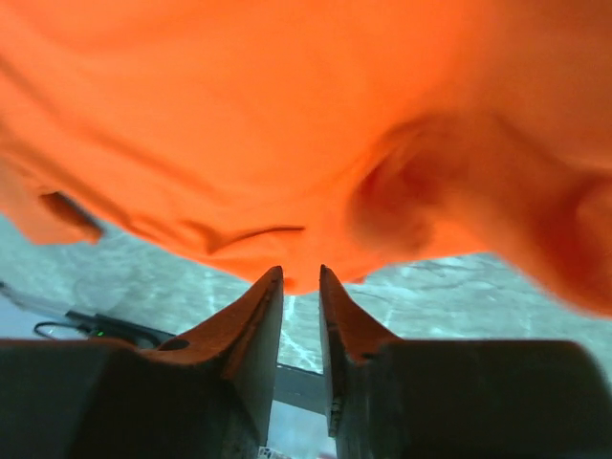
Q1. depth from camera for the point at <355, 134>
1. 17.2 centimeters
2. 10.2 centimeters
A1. 1

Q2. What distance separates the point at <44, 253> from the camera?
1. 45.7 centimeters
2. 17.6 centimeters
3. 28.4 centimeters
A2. 1

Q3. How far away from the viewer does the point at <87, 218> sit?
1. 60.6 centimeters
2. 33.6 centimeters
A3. 2

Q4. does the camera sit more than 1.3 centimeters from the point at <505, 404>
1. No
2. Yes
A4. 2

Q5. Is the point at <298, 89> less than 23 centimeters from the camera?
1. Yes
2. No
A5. 1

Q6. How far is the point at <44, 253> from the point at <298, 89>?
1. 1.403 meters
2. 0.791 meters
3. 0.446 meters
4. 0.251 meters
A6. 3

